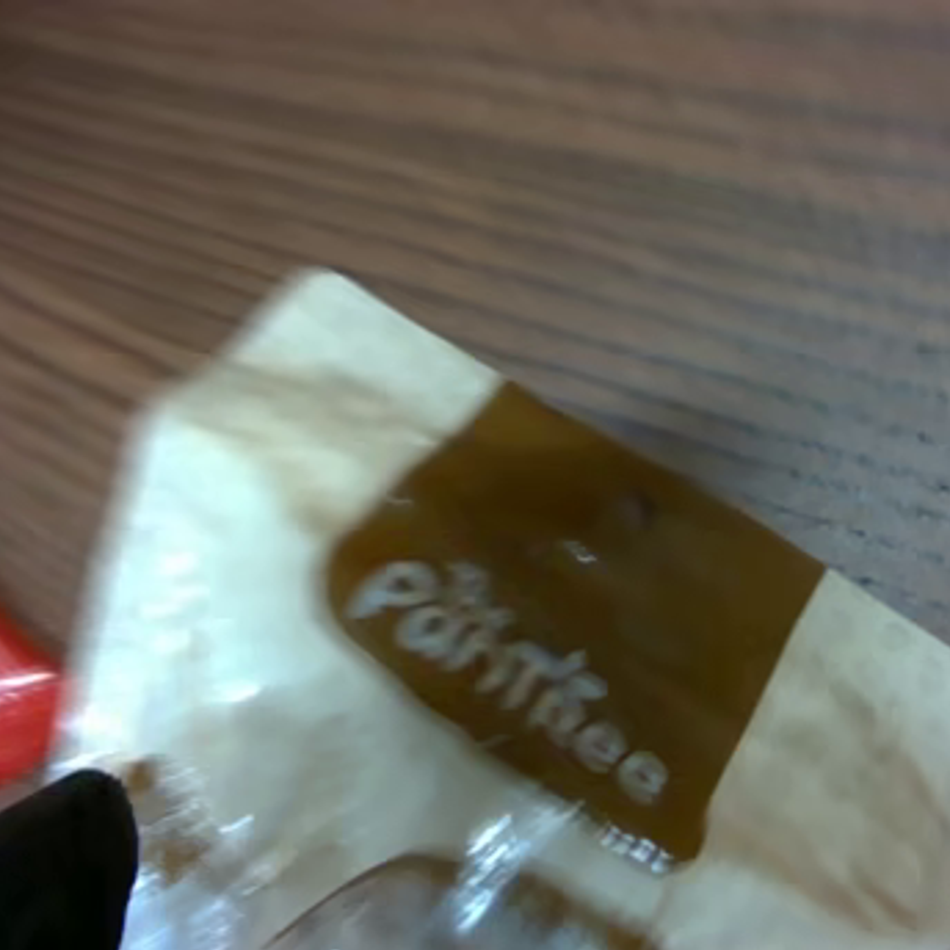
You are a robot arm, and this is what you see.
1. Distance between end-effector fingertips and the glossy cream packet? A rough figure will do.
0.05 meters
